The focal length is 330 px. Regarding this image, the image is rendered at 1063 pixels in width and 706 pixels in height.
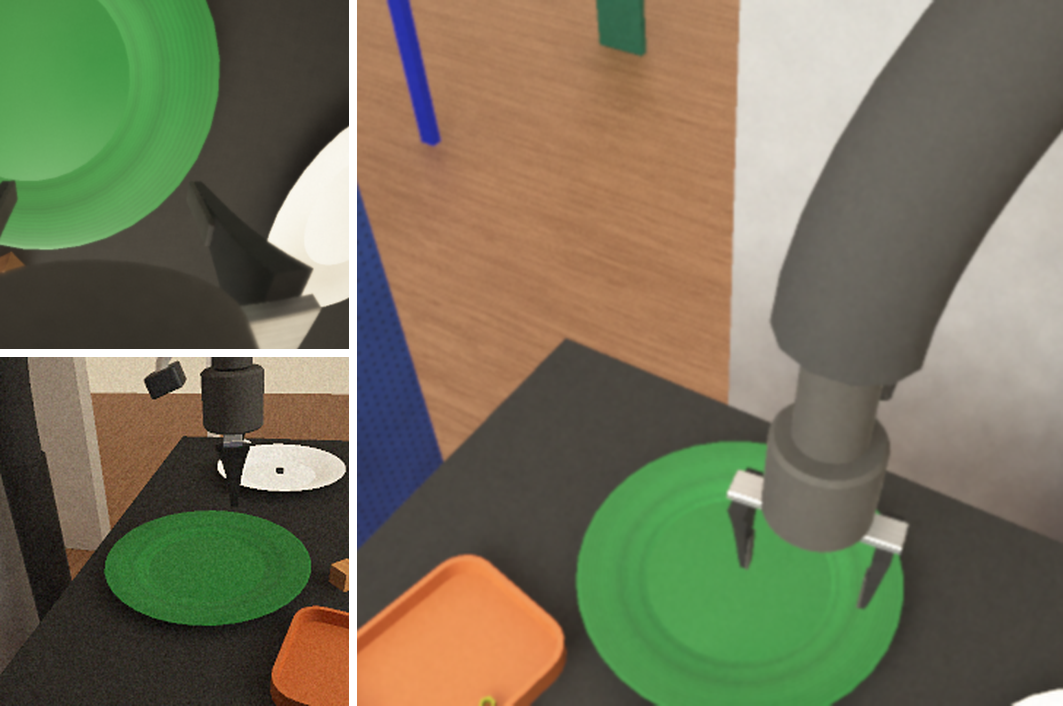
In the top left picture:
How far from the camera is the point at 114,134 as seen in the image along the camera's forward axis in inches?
7.71

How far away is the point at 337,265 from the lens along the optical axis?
298mm

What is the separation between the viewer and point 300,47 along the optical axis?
19.5cm

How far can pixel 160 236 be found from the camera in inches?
9.61

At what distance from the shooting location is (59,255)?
0.784 ft

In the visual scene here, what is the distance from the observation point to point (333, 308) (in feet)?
1.14

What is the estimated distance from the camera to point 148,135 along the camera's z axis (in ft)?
0.64
